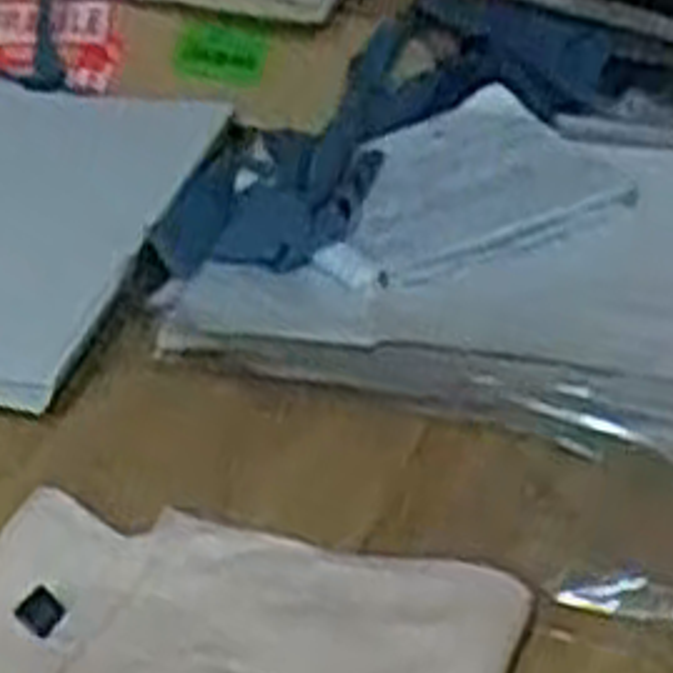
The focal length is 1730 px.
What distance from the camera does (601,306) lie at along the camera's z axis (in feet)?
2.432

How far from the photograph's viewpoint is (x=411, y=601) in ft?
1.954

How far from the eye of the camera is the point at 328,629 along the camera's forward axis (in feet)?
1.921

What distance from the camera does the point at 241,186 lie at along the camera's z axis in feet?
2.638

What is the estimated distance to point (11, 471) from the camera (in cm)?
66.5

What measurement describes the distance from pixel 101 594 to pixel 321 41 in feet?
1.215

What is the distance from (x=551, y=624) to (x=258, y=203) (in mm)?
267

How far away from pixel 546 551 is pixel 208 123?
0.302 m

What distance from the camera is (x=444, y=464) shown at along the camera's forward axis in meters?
0.683

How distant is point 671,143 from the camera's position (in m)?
0.851

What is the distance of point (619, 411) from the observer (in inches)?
26.45

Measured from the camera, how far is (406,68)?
2.949ft

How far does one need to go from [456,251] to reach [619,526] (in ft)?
0.578

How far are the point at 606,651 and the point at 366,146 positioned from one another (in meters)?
0.316

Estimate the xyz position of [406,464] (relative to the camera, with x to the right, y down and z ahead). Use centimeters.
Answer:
(2.8, 5.1, 68.6)

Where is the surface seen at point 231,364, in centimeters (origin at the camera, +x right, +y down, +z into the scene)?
(-4.3, 1.1, 70.6)

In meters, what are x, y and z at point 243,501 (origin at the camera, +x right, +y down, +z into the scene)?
(-0.037, 0.066, 0.690)

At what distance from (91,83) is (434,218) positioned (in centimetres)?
23.1
